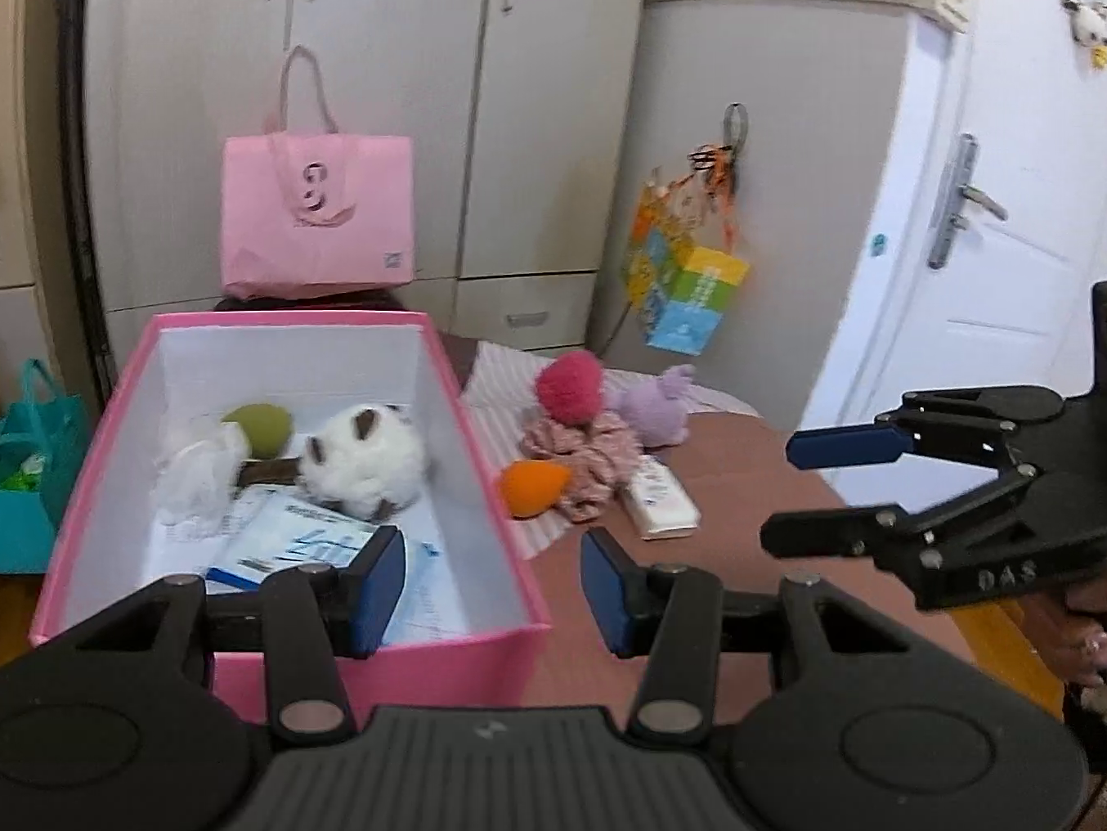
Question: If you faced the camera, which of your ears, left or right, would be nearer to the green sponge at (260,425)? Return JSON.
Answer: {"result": "right"}

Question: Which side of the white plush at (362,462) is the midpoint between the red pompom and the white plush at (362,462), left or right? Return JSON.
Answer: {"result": "right"}

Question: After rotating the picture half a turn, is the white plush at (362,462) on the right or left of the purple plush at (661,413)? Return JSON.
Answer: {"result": "right"}

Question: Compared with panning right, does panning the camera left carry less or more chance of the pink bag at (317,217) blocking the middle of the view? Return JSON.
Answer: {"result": "more"}

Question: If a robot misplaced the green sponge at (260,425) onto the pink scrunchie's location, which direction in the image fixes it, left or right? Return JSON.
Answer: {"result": "left"}

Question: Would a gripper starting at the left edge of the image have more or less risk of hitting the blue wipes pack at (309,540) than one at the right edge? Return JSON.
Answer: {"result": "more"}

